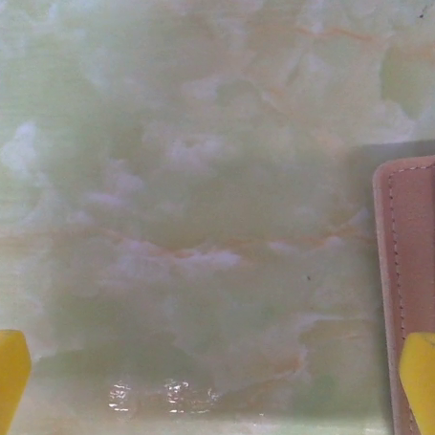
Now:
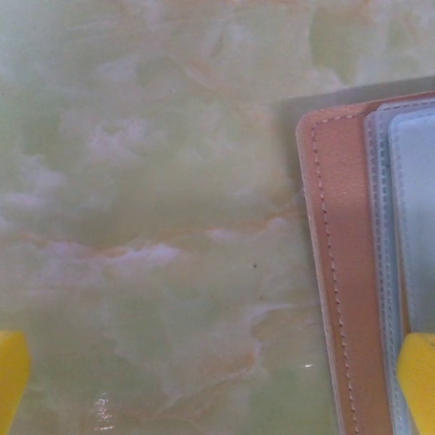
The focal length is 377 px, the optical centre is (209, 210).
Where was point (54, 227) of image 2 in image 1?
[131, 226]
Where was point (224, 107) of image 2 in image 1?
[294, 131]
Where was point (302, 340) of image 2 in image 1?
[345, 351]
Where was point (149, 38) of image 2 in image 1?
[232, 62]
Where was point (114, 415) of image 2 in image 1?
[169, 400]
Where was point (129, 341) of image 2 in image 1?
[188, 335]
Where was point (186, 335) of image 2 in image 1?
[240, 335]
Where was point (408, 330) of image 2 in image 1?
out of view
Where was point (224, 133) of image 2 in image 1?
[292, 154]
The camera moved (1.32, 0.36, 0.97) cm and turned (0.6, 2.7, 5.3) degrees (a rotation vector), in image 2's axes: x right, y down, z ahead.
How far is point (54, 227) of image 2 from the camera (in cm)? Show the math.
In image 1: (131, 226)
Lens distortion: small
Corrected for the turn = (131, 226) rotated by (-0.6, -2.7, -5.3) degrees = (114, 238)
Shift in x = 114 − 54 = 60 px
Pixels from centre = 114 − 209 = -95 px
Depth = (focal length × move right − pixels from centre × move ahead) ÷ shift = (377 × 1.32 − (-95) × 0.97) ÷ 60 = (497.64 − (-92.15)) ÷ 60 = 589.79 ÷ 60 = 9.8 cm
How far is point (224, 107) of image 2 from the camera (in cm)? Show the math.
In image 1: (294, 131)
Lens distortion: small
Corrected for the turn = (294, 131) rotated by (-0.6, -2.7, -5.3) degrees = (268, 129)
Shift in x = 268 − 224 = 44 px
Pixels from centre = 268 − 209 = 59 px
Depth = (focal length × move right − pixels from centre × move ahead) ÷ shift = (377 × 1.32 − 59 × 0.97) ÷ 44 = (497.64 − 57.23) ÷ 44 = 440.41 ÷ 44 = 10.0 cm
